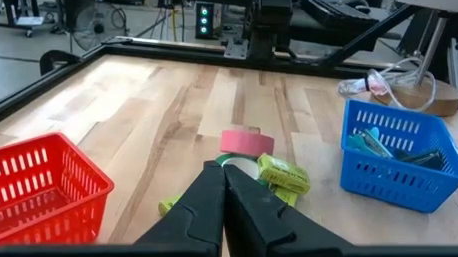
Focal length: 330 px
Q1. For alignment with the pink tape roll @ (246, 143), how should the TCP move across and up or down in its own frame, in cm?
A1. right by 4.3 cm, then down by 7.6 cm

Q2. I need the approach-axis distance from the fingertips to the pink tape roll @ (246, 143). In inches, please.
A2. 7.9 in

